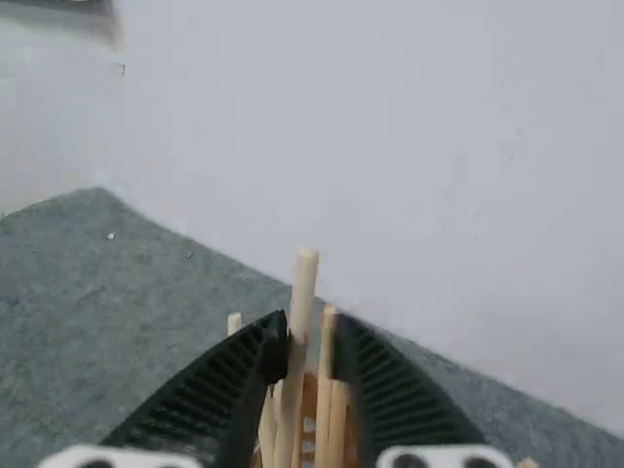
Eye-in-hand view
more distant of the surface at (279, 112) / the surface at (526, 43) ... surface at (279, 112)
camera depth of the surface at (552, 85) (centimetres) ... 28
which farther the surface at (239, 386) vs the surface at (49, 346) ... surface at (49, 346)
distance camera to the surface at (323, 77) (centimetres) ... 36
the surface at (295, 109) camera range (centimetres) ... 39
